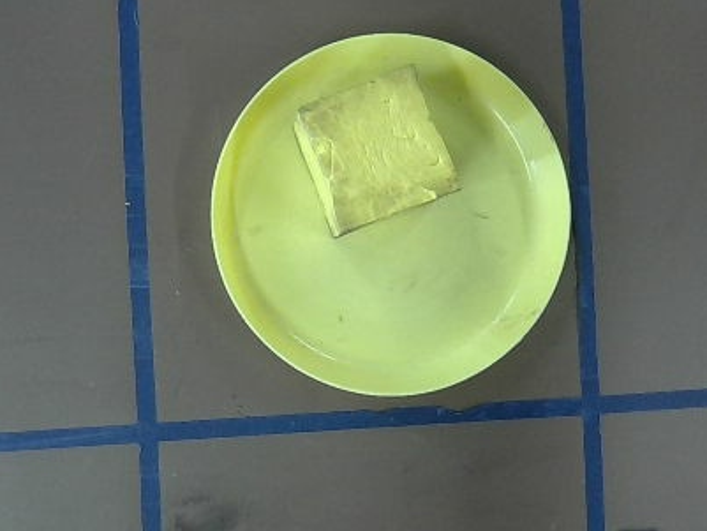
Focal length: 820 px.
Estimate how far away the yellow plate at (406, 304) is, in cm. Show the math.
Actual size ≈ 18.4 cm
Opposite edges: (390, 34), (390, 394)
Size in the image = 394 − 34 = 360 px
Depth = focal length × actual size ÷ size in the image = 820 × 18.4 ÷ 360 = 41.9 cm
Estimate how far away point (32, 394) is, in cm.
41.9
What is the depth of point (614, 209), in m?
0.44
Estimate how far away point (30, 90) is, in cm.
41.8
